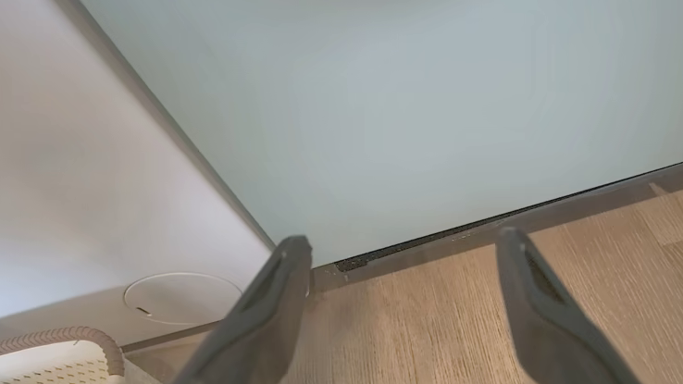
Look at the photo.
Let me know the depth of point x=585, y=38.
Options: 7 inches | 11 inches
11 inches
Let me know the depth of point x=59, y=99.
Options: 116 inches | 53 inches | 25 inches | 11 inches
11 inches
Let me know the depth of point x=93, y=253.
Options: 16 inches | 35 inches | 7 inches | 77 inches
16 inches
